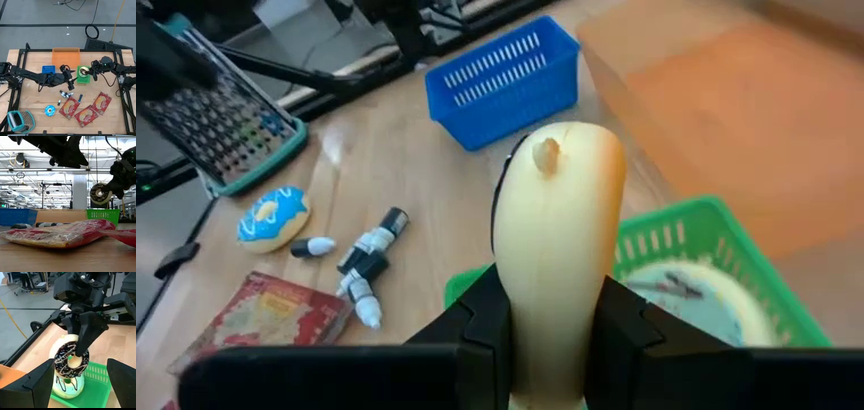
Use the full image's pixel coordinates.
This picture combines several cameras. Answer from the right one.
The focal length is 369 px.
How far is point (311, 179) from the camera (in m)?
0.481
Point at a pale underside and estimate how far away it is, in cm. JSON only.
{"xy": [551, 250], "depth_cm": 7.0}
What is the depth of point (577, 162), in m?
0.073
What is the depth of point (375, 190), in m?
0.407
